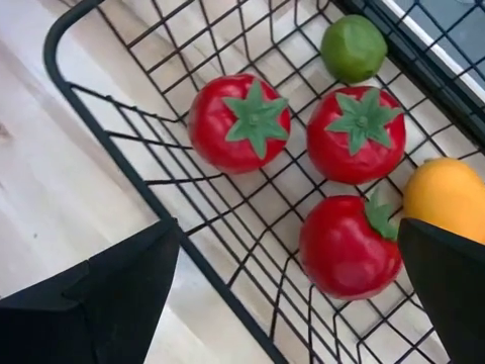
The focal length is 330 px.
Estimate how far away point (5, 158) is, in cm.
25.8
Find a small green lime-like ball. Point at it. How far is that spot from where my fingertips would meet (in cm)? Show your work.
Where the fingertips would meet: pixel (297, 235), depth ≈ 10.9 cm
Small green lime-like ball: pixel (355, 46), depth ≈ 23.7 cm
Forward = object depth − fingertip depth = 23.7 − 10.9 = 12.8 cm
Right of the fingertips ≈ 5.4 cm
Down from the fingertips ≈ -11.5 cm
Total distance = √(forward² + right² + down²) = √(12.8² + 5.4² + (-11.5)²) = 18.0 cm
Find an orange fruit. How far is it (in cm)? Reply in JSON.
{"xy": [450, 200], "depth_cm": 21.5}
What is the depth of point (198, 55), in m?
0.274
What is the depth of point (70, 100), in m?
0.142
